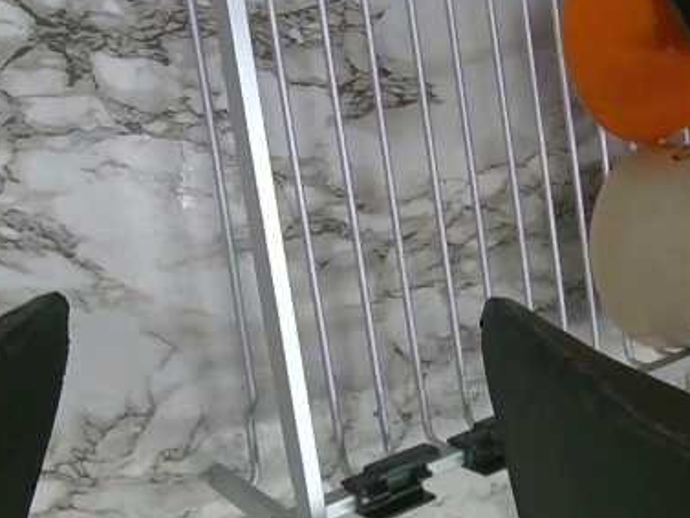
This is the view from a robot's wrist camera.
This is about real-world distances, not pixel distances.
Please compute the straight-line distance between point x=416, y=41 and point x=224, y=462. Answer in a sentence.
The vector from point x=416, y=41 to point x=224, y=462 has a length of 0.234 meters.
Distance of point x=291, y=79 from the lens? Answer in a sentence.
Along the camera's viewing axis, point x=291, y=79 is 0.343 meters out.
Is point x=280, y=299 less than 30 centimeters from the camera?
yep
